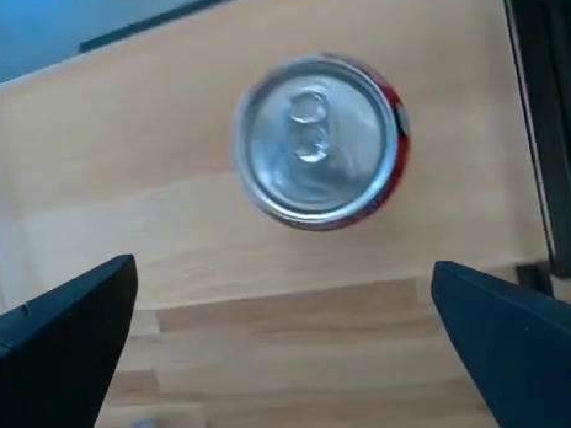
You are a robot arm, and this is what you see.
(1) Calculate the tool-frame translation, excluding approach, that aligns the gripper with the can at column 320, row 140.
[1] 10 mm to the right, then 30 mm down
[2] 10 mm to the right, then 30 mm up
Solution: 2
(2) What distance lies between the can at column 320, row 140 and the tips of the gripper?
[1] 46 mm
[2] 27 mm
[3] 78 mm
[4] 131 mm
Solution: 1
